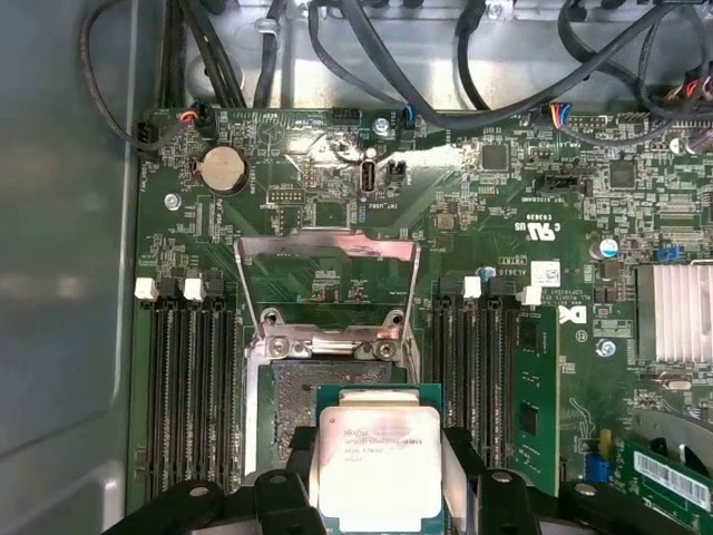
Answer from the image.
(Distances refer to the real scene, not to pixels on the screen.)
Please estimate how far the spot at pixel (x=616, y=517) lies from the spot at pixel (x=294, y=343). 129 millimetres
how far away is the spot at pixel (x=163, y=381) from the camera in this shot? 194 millimetres
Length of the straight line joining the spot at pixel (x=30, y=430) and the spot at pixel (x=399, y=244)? 150 millimetres
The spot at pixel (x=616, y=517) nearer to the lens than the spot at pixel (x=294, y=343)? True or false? true
